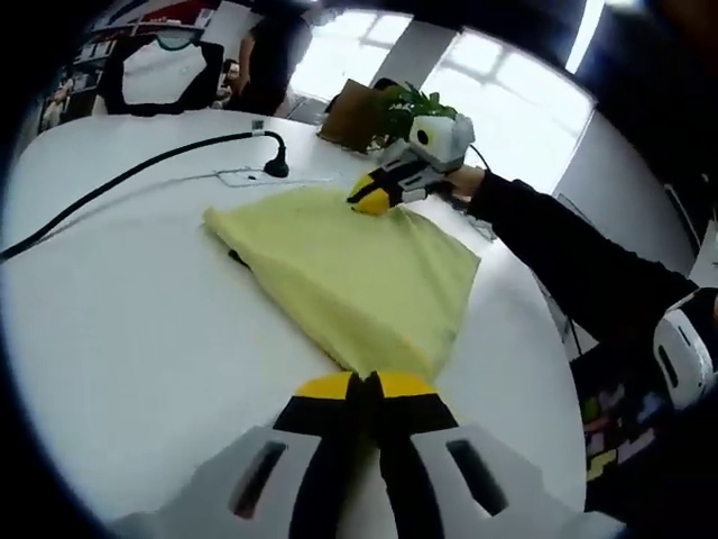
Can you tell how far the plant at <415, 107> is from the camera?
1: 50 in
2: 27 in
2: 27 in
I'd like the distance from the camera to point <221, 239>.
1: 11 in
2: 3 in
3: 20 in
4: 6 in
4: 6 in
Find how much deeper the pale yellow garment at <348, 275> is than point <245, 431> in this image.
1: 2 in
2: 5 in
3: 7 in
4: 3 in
2: 5 in
